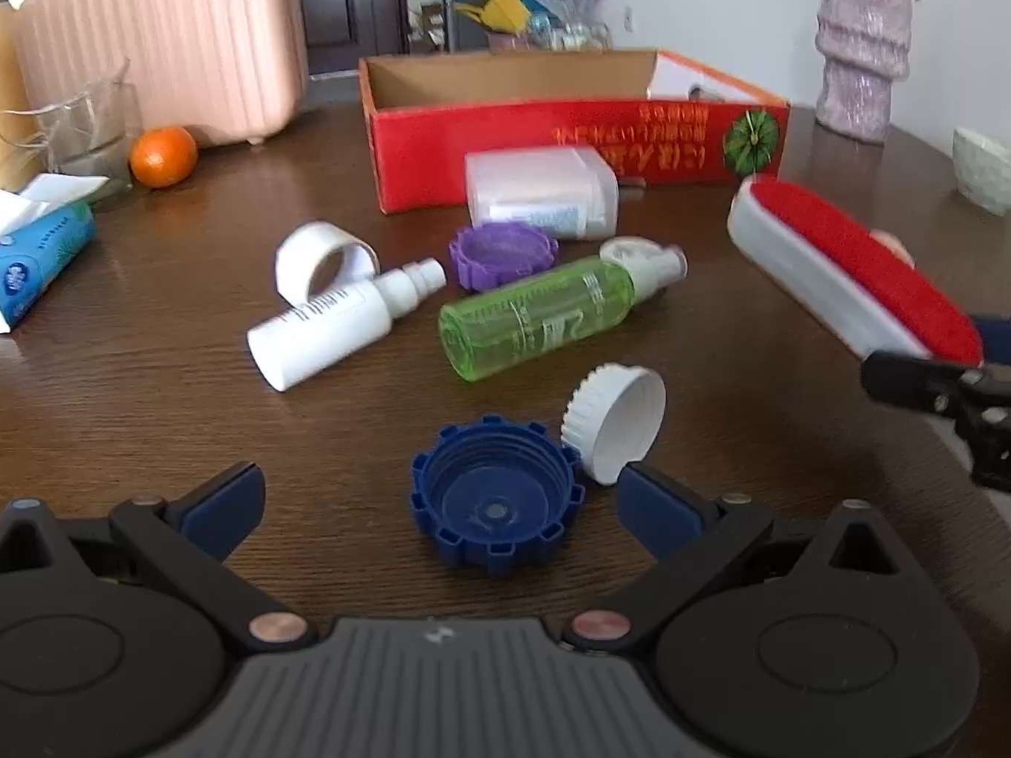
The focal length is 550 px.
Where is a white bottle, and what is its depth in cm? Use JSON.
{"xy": [342, 326], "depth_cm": 23.2}
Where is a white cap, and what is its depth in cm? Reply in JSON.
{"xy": [615, 422], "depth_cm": 17.3}
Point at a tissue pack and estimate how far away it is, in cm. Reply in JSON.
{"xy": [2, 275], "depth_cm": 27.2}
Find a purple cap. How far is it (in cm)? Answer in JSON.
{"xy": [502, 254], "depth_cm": 27.5}
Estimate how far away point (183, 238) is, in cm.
36.0
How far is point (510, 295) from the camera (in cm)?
22.4
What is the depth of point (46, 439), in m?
0.211
